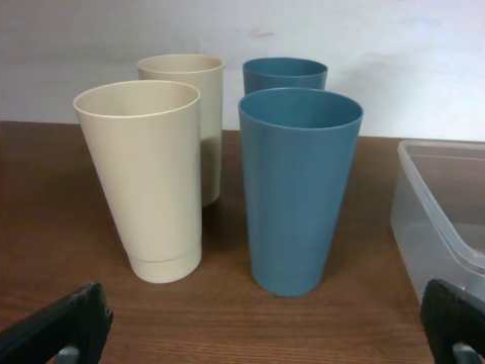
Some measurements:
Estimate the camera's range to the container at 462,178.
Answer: 14.3 in.
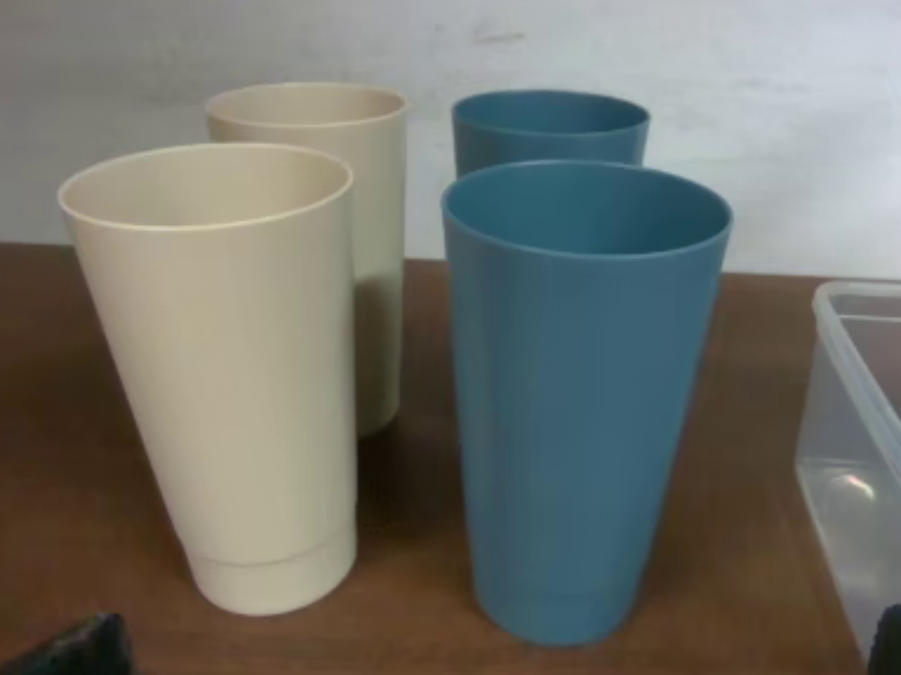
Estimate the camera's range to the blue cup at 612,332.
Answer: 8.4 in.
